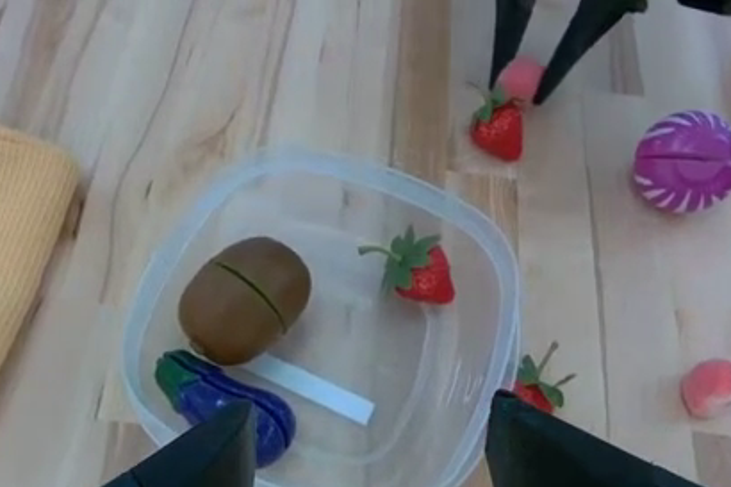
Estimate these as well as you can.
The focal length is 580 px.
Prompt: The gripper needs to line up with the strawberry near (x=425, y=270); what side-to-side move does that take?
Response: It comes to 0.045 meters right.

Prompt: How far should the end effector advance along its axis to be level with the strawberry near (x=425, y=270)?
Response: Approx. 0.186 meters.

